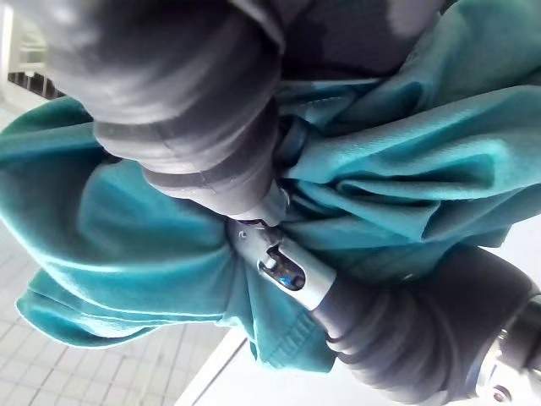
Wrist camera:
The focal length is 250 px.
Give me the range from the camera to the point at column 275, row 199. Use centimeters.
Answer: The point at column 275, row 199 sits about 8.1cm away.
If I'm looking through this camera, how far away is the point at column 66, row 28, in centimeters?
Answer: I'd say 3.6cm.
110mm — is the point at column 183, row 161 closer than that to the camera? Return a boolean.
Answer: True
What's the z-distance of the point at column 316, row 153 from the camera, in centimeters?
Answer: That's 8.0cm.
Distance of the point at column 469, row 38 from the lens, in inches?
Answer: Maybe 3.4in.
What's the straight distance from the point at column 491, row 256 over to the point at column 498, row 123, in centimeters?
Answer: They're about 4.2cm apart.
